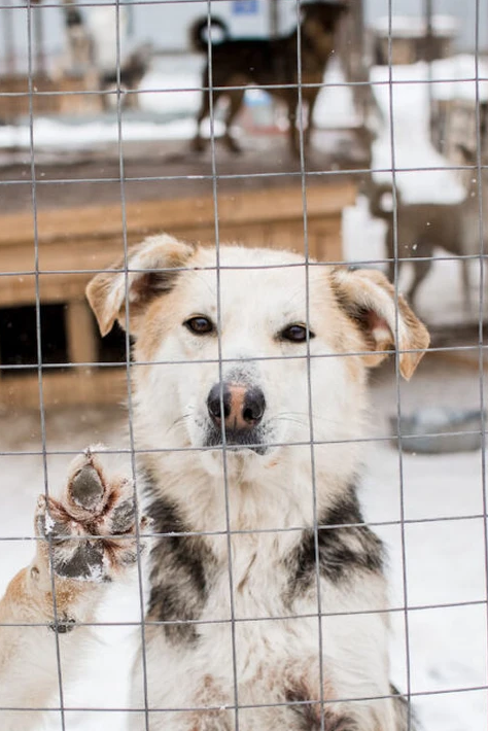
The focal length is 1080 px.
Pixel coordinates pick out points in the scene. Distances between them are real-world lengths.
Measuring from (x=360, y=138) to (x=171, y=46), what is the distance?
2465mm

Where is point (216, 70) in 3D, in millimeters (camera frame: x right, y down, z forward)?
(-236, -2540, 9470)

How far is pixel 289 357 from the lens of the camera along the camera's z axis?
84.5 inches

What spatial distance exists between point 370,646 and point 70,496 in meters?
0.73

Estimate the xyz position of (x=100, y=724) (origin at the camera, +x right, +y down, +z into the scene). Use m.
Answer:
(-0.47, 1.17, 3.45)

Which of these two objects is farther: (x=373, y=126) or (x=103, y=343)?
(x=373, y=126)

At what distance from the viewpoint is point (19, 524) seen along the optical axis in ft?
15.0

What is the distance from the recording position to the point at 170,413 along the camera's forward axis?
2383mm

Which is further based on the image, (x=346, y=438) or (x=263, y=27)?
(x=263, y=27)

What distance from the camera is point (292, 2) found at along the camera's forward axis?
9.55 meters

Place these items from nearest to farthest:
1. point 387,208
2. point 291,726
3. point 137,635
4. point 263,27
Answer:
point 291,726 → point 137,635 → point 387,208 → point 263,27

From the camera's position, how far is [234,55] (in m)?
9.53

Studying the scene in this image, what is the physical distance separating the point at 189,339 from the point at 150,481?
0.35 metres

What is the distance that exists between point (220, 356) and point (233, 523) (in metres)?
0.45

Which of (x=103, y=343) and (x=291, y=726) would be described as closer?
(x=291, y=726)

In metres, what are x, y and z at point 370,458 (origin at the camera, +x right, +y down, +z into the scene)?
(0.30, 0.22, 2.57)

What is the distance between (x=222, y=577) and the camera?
7.67 feet

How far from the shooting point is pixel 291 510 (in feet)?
7.84

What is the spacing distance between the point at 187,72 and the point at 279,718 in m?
10.1

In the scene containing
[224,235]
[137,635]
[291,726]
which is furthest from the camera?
[224,235]

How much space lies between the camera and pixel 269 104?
10.4 meters

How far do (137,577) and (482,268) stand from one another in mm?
930

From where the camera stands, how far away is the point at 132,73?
11.1 m
